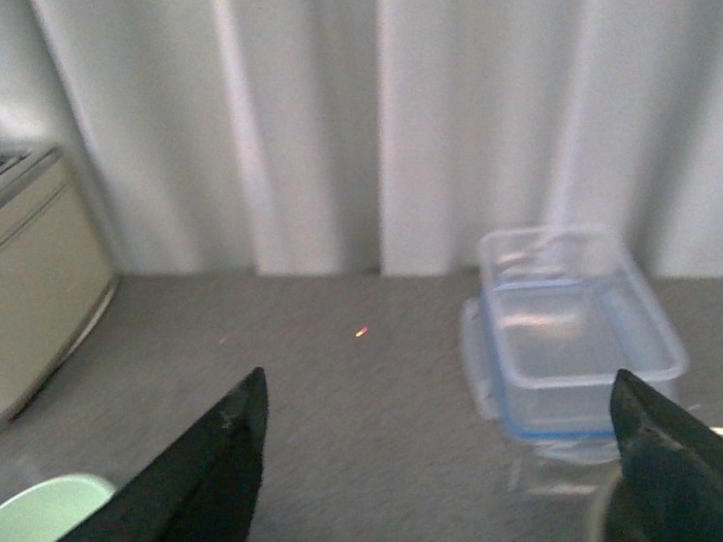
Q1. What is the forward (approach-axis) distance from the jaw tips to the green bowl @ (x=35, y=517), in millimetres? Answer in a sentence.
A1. In the pointing direction, the distance still to close between the jaws and the green bowl @ (x=35, y=517) is 138 mm.

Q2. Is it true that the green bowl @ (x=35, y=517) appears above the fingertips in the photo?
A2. No.

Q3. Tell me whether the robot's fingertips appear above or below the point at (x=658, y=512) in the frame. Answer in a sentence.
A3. In the frame, the robot's fingertips are above the point at (x=658, y=512).

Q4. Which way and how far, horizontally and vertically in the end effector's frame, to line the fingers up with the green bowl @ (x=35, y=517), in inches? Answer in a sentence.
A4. The sideways and vertical offset from the gripper's axis to the green bowl @ (x=35, y=517) is 8.8 in to the left and 9.4 in down.

